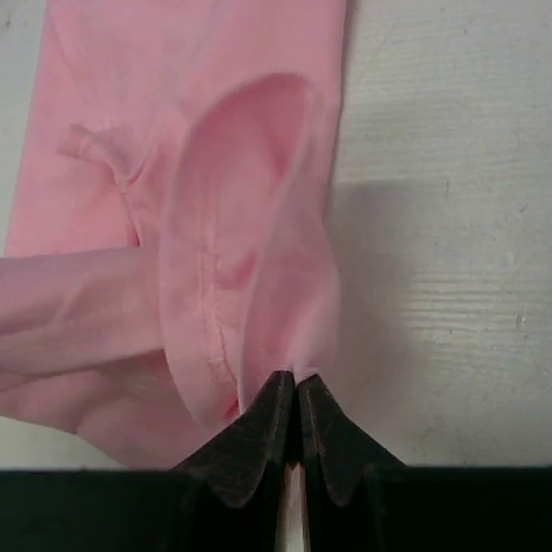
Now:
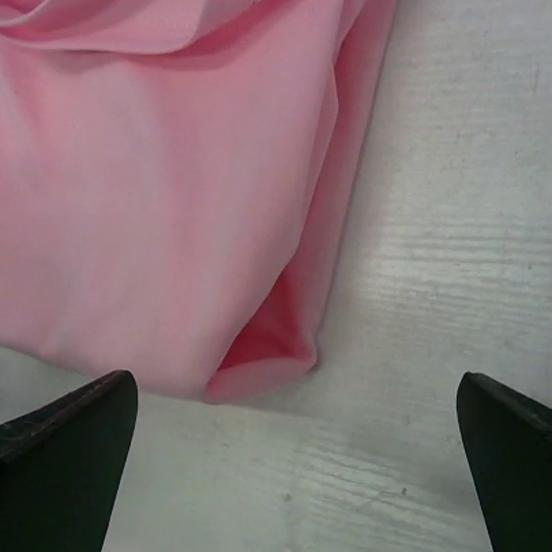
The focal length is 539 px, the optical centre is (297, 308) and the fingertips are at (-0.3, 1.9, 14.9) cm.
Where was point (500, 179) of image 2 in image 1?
[425, 262]
